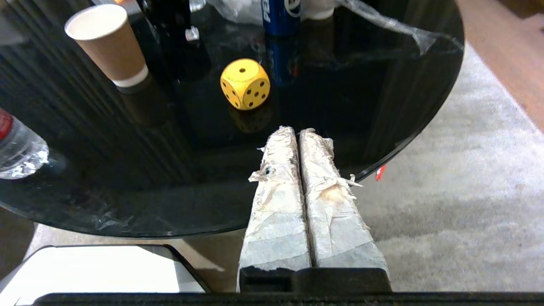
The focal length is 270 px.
Estimate the distance from the camera to the die at 245,84. Answer in cm. 33.8 centimetres
I'd like to know the distance between the spot at 17,242 and the spot at 499,26. Answer in cm. 179.9 centimetres
Which has the larger distance to the camera, the spot at 48,23 or the spot at 432,15? the spot at 48,23
I'd like to know the distance between the spot at 60,171 and the die at 245,84. Answer in cm. 26.3 centimetres
What distance is the spot at 281,93 from the camera at (cm)? 39.3 centimetres
